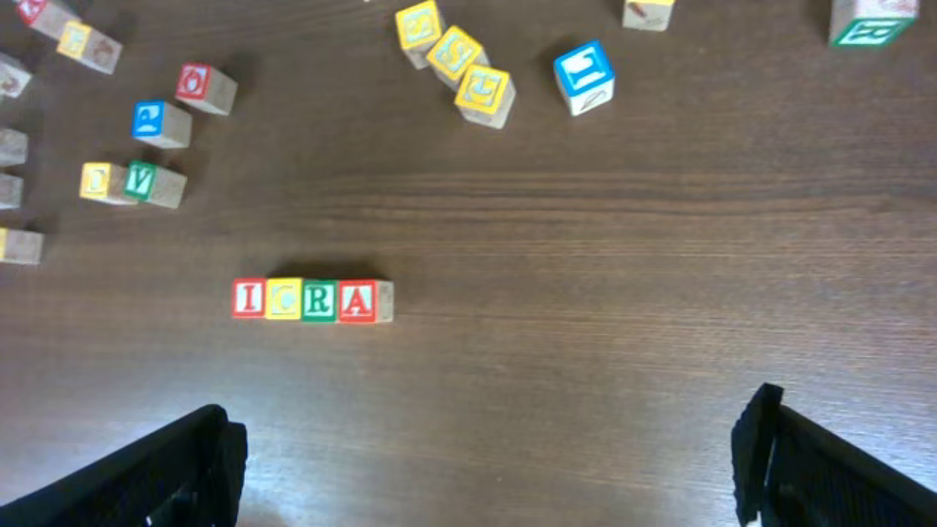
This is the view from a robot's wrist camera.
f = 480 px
**The green cube at pixel (319,309): how far in front of the fingers, along the direction the hand points? Give it in cm. Format: JSON**
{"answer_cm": 22.6}

**how much do we shift the wrist sideways to center the fingers on the green cube at pixel (319,309)
Give it in cm. Format: JSON Use signs: + is right.**
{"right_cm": -10.6}

